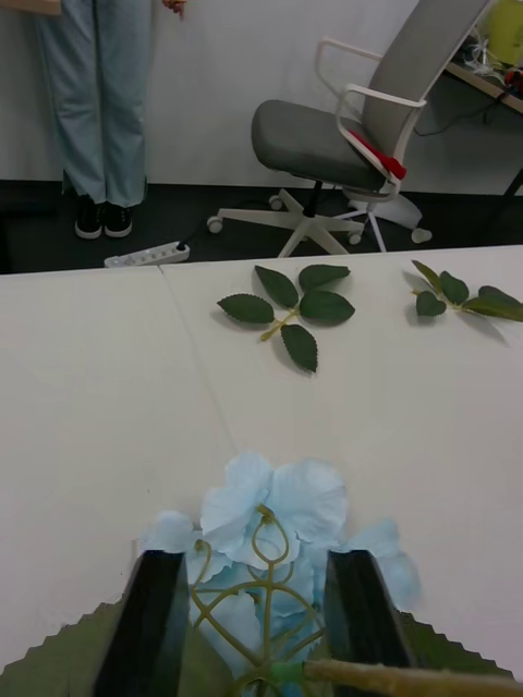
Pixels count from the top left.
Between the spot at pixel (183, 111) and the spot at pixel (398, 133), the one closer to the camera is the spot at pixel (398, 133).
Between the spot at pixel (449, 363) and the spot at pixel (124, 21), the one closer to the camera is the spot at pixel (449, 363).
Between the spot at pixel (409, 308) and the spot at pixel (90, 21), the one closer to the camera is the spot at pixel (409, 308).
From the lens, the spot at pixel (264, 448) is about 0.9 ft away.
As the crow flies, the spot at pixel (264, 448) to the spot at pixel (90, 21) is 4.9 ft.
